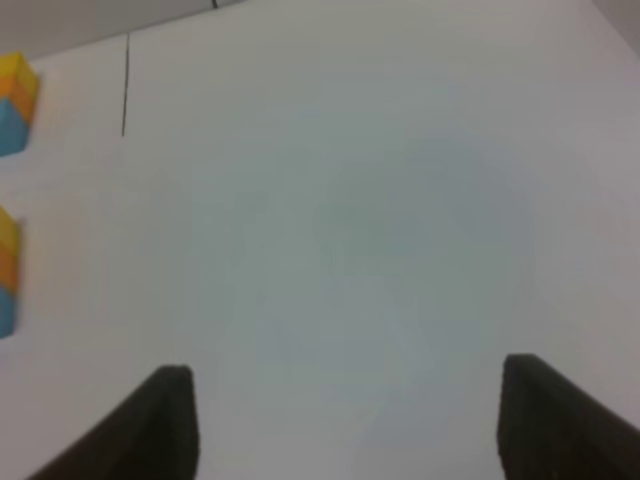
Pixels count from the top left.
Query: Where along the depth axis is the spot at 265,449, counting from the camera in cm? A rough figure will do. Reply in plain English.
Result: Approximately 38 centimeters.
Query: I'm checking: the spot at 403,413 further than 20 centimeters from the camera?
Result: Yep.
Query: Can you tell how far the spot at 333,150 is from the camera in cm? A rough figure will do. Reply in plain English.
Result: The depth is 54 centimeters.
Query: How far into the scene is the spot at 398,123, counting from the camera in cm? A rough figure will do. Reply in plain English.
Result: Somewhere near 55 centimeters.
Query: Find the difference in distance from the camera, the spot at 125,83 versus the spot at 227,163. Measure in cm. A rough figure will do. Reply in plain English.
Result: About 10 centimeters.
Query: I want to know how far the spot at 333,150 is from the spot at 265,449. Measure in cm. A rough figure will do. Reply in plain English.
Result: Roughly 27 centimeters in a straight line.
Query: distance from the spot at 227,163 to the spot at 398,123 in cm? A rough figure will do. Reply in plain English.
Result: Around 16 centimeters, point to point.
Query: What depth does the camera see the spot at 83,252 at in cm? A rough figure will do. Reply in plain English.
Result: Depth: 51 centimeters.
